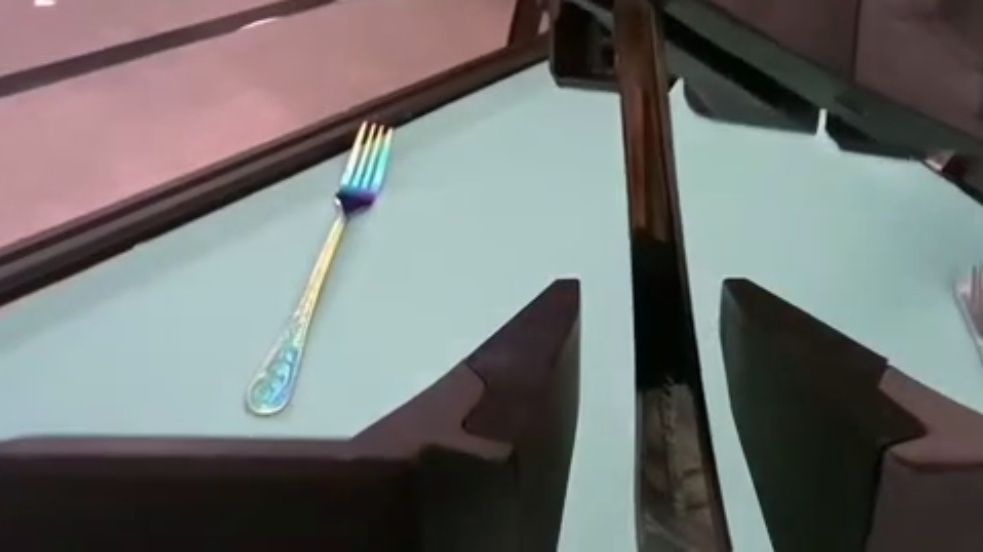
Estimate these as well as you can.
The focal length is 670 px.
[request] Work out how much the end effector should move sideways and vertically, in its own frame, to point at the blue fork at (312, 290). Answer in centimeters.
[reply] 17.0 cm left and 13.1 cm down
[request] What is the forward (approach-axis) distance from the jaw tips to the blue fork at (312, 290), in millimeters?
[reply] around 243 mm
